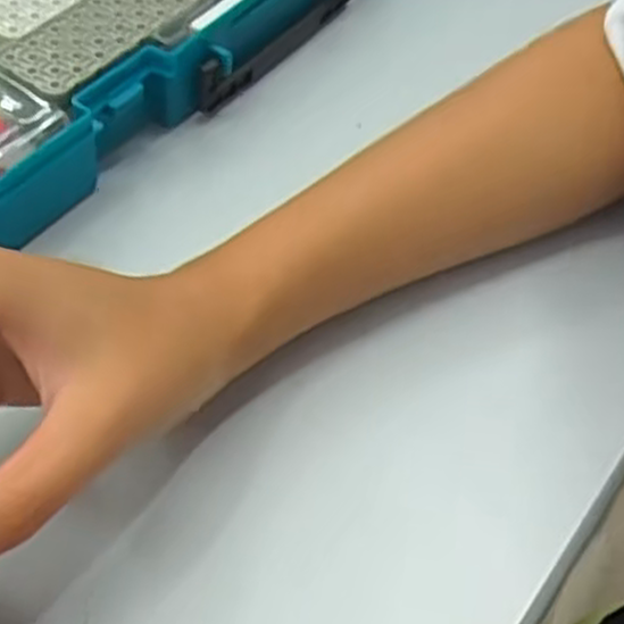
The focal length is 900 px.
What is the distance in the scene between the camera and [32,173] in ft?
1.081

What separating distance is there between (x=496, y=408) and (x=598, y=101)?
121 mm

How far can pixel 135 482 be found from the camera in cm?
29.9

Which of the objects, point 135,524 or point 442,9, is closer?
point 135,524

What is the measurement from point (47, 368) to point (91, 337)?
0.015 m

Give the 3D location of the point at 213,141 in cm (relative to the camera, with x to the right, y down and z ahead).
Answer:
(-4.5, -7.6, 40.4)

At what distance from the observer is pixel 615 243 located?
38.9 centimetres

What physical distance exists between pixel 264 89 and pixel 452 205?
0.131 meters

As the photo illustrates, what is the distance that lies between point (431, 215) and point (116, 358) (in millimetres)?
139

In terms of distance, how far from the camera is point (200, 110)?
40.5 centimetres

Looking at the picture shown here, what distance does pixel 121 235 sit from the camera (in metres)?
0.369

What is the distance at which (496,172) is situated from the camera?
0.337 meters

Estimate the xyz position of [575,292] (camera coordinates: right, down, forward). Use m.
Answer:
(0.106, -0.007, 0.372)

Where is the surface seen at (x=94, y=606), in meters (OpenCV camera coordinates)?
(-0.069, 0.094, 0.277)

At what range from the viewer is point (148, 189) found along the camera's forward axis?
1.236 ft

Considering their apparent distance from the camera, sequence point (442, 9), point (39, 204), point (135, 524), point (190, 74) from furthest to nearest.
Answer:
1. point (442, 9)
2. point (190, 74)
3. point (39, 204)
4. point (135, 524)

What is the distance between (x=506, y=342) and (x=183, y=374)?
0.144 metres

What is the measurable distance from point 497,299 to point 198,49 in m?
0.163

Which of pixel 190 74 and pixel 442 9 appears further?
pixel 442 9

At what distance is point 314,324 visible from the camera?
32.2cm

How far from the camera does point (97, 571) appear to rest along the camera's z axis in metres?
0.283

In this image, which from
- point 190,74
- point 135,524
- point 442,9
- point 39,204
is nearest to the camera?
point 135,524

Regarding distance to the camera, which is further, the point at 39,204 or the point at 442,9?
the point at 442,9
